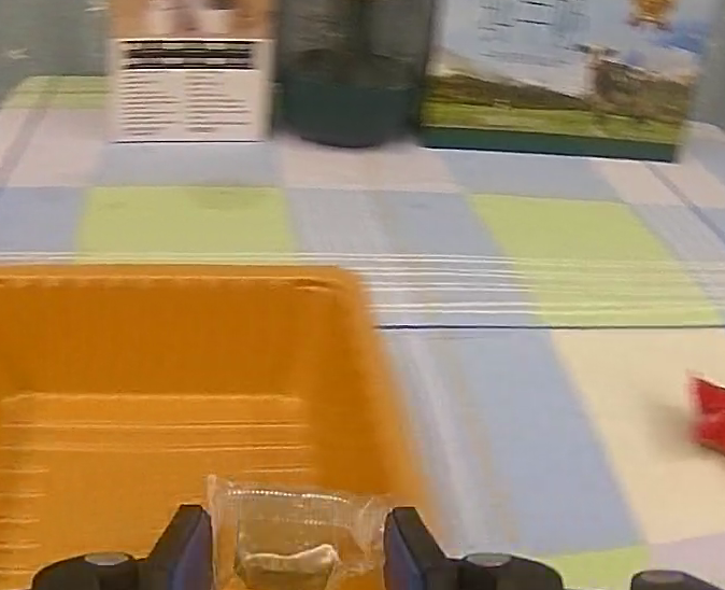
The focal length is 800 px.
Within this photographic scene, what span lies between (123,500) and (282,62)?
1.423 ft

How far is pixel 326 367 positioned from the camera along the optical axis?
398 millimetres

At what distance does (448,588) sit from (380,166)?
586 mm

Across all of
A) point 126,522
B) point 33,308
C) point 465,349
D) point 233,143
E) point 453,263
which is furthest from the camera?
point 233,143

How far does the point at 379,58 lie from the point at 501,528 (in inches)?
17.09

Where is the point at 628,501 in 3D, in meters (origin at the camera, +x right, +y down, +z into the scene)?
(0.138, 0.104, 0.388)

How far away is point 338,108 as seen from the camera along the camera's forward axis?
26.38 inches

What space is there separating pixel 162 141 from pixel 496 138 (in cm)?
29.7

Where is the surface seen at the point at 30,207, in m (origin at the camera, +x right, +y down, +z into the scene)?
(-0.241, -0.066, 0.552)

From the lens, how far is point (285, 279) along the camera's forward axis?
400 millimetres

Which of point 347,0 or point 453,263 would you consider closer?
point 453,263

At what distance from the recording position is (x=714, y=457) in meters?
0.422

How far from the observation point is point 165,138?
66.3cm

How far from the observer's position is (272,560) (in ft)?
0.467

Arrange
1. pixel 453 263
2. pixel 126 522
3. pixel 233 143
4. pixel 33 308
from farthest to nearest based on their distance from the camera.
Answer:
pixel 233 143
pixel 453 263
pixel 33 308
pixel 126 522

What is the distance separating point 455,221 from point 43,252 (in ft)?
0.986

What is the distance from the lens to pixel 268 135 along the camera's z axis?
69.4 centimetres

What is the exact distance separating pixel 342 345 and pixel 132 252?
0.665ft

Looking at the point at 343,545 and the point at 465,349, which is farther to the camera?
the point at 465,349

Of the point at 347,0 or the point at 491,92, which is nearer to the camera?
the point at 347,0

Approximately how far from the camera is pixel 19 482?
34.6 cm

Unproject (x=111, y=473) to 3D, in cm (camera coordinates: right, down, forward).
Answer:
(-11.8, 8.4, 36.2)

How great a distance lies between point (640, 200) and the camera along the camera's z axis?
26.86 inches
